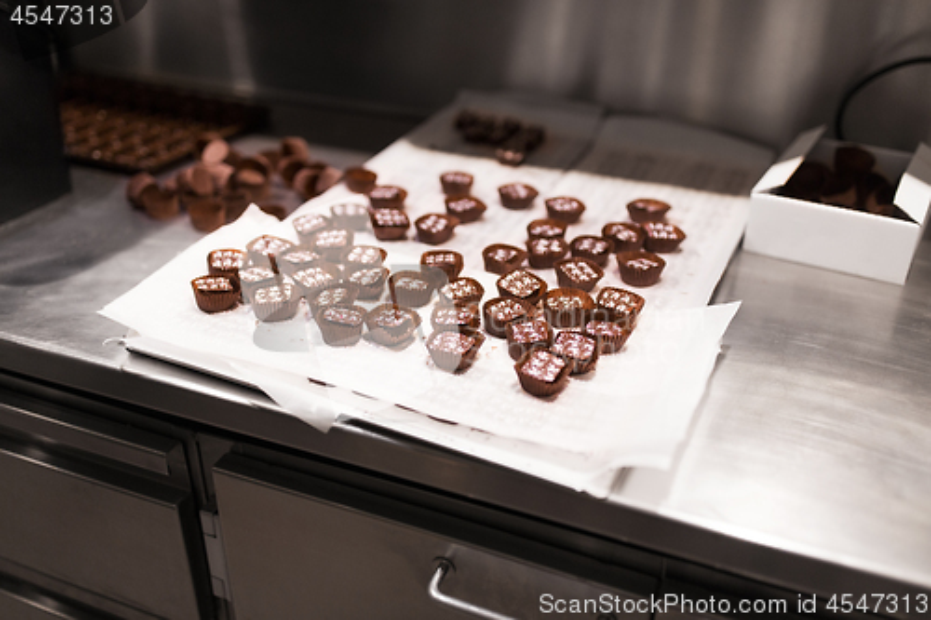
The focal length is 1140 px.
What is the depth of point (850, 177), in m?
0.890
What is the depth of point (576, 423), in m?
0.645
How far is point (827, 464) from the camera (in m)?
0.635
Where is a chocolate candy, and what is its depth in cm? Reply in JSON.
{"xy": [455, 349], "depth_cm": 68.8}
